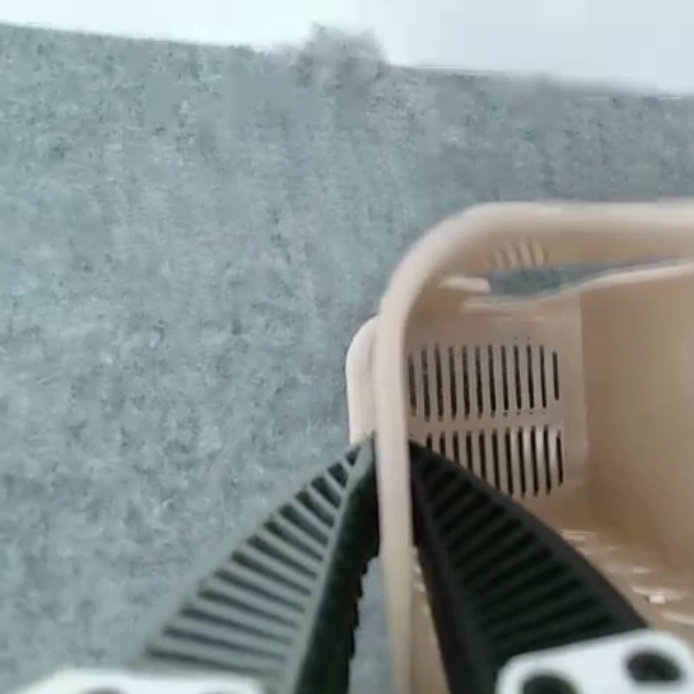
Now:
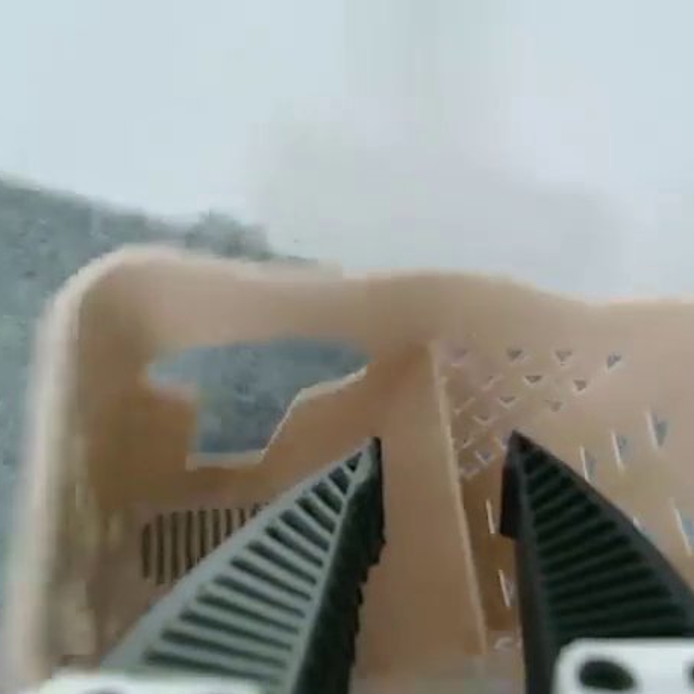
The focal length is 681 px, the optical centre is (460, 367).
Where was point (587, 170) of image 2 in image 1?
out of view
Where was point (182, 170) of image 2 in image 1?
out of view
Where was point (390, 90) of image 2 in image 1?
out of view
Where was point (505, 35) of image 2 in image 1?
out of view
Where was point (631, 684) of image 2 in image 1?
on the gripper
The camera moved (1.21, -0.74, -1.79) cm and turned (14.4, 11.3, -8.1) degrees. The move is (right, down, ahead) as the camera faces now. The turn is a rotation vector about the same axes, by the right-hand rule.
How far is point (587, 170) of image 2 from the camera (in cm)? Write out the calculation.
Match in image 1: out of view, so can't triangulate
Depth: about 31.7 cm
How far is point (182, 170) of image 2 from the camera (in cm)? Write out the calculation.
Match in image 1: out of view, so can't triangulate
Depth: about 30.0 cm
